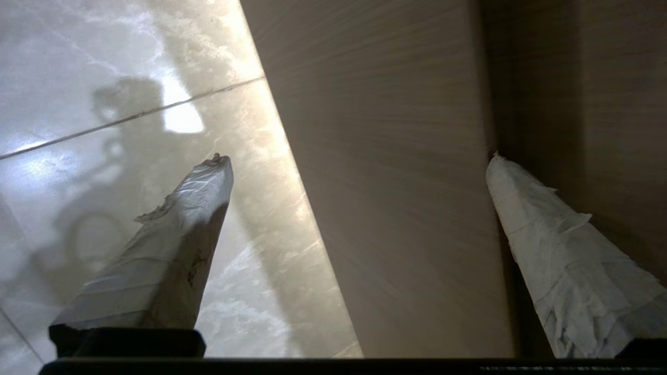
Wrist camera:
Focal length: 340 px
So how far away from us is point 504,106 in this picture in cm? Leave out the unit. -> 11.5
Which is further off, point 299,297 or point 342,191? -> point 299,297
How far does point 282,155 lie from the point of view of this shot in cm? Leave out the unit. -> 58.4
